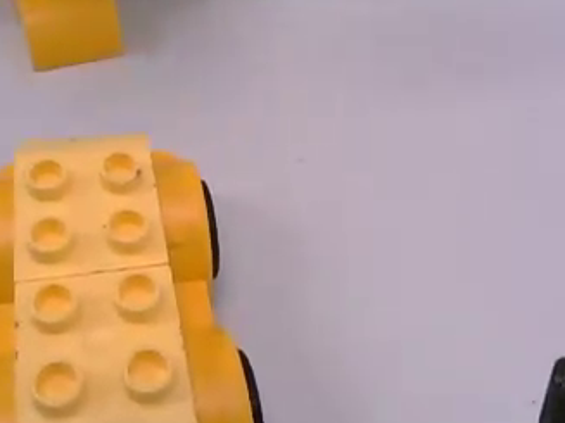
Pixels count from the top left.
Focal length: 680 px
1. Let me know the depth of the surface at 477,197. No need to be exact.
approximately 0.22 metres
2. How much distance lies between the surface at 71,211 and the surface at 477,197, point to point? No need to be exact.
approximately 0.13 metres
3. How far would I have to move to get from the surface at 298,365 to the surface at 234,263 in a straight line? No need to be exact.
approximately 0.03 metres
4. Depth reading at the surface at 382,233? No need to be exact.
approximately 0.20 metres
